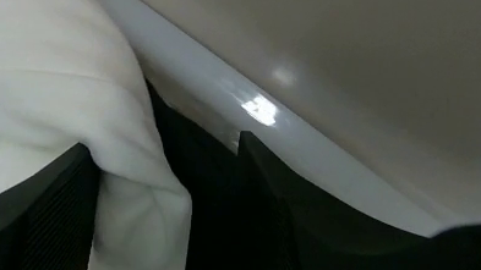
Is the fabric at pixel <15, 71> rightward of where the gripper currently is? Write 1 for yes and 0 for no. 0
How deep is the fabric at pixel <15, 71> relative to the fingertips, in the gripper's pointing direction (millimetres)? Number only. 14
